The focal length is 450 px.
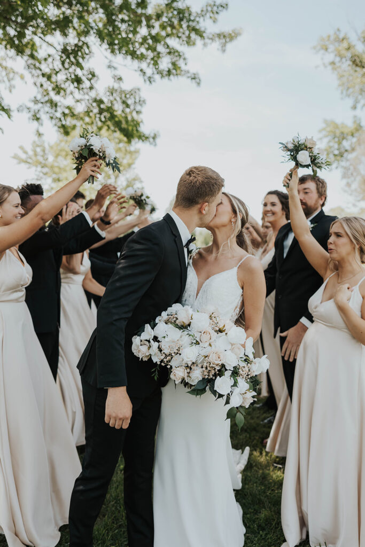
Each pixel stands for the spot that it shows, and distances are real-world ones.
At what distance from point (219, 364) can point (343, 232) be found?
68.8 inches

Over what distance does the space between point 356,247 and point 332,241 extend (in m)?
0.19

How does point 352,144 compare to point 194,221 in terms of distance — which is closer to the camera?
point 194,221

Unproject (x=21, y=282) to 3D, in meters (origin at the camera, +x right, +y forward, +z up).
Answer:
(-1.28, 3.59, -0.07)

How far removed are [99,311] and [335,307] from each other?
1906 millimetres

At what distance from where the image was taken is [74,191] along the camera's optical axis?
133 inches

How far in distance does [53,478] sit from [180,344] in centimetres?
201

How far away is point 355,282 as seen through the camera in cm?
353

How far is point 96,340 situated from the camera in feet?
9.00

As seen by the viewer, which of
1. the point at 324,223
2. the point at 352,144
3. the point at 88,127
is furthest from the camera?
the point at 352,144

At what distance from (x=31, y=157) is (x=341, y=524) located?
1137 inches

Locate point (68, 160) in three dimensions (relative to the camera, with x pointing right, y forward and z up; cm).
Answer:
(-722, 2848, 714)

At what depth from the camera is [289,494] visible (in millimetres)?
3551

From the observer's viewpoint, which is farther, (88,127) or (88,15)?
(88,127)

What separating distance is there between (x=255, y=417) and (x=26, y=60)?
706cm

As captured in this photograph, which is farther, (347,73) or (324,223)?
(347,73)

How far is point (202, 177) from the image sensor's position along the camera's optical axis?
9.18ft

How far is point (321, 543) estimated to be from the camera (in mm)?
3387

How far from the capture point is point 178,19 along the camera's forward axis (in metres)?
8.12

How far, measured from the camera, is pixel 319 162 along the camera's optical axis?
4.38 metres

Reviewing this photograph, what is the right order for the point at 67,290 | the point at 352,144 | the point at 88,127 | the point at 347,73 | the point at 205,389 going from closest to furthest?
the point at 205,389 < the point at 67,290 < the point at 88,127 < the point at 347,73 < the point at 352,144

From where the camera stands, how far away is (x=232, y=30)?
30.8 feet

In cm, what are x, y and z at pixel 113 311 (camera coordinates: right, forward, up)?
(-39, 251, -21)
